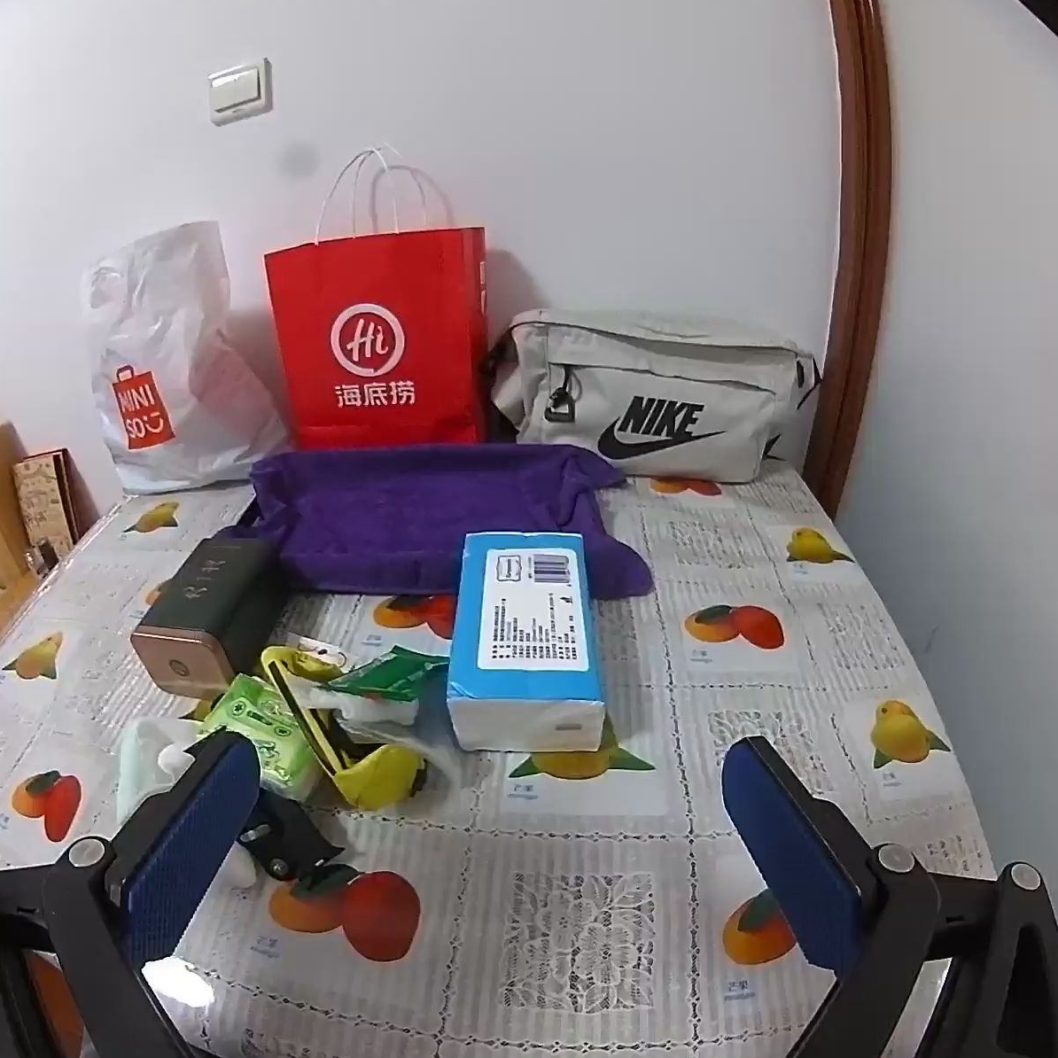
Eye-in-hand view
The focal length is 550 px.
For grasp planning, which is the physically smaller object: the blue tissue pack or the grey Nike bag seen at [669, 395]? The blue tissue pack.
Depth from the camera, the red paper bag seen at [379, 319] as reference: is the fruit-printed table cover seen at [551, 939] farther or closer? Closer.
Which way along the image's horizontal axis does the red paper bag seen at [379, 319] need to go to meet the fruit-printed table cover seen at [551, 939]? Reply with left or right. Right.
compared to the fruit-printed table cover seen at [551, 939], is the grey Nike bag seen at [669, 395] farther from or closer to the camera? Farther.
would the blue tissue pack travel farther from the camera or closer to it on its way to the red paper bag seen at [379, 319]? Farther.
